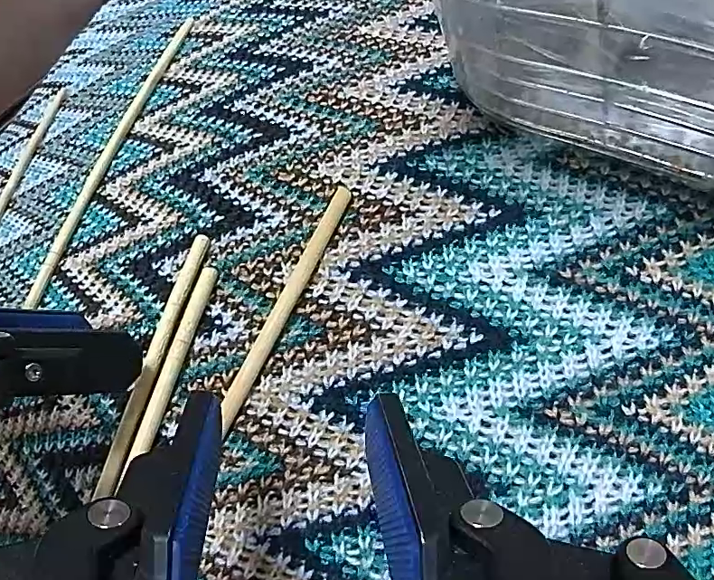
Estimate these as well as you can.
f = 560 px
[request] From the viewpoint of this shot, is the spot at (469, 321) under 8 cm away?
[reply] no
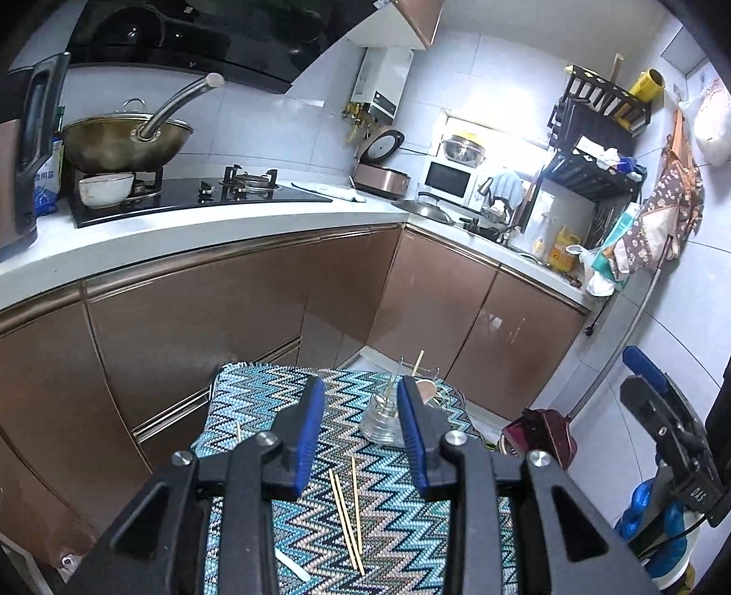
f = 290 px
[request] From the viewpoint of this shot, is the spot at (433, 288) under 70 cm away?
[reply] no
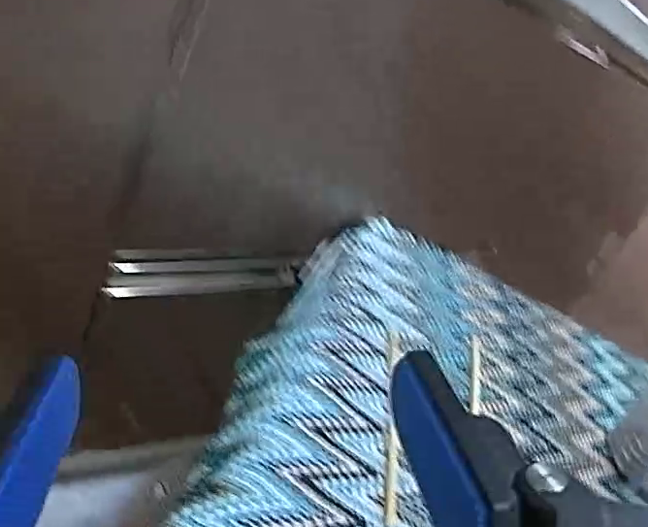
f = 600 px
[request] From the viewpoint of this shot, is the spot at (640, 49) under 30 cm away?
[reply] no
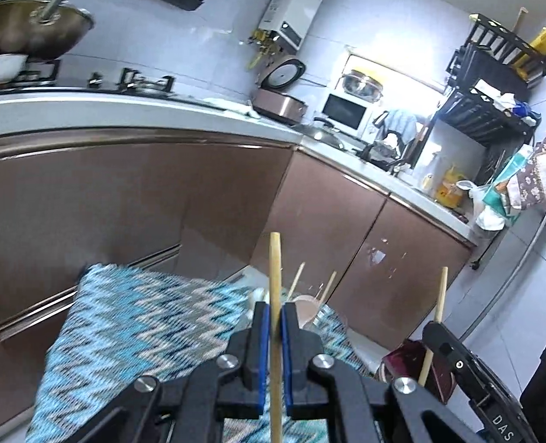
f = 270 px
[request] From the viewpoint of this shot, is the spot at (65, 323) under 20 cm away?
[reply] no
